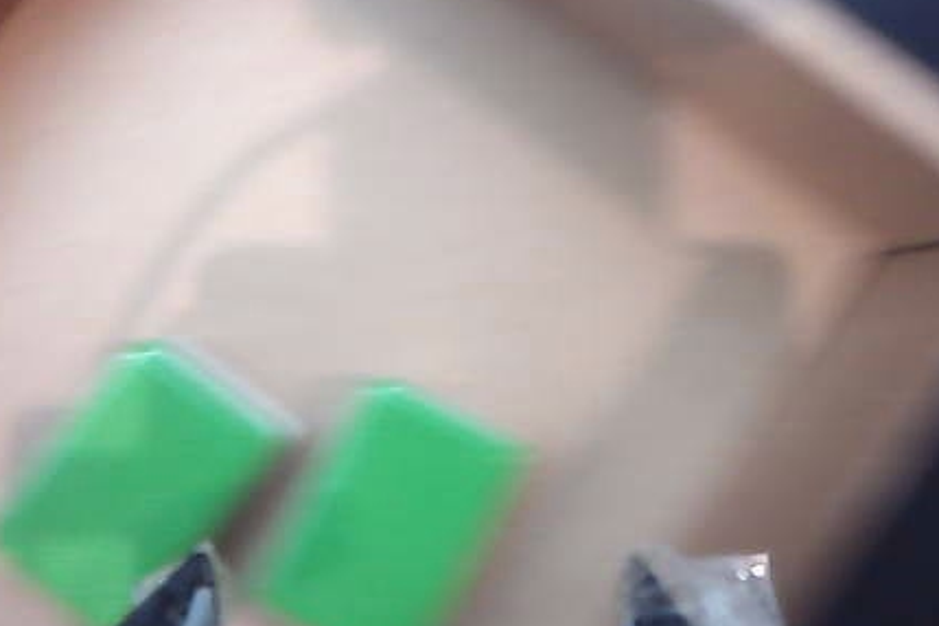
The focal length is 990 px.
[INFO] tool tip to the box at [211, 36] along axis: 0.131 meters
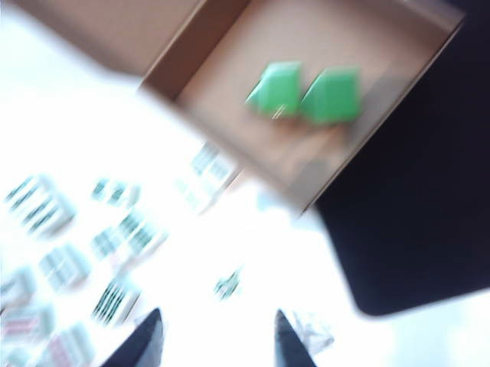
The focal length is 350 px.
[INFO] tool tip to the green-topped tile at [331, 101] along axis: 0.228 meters
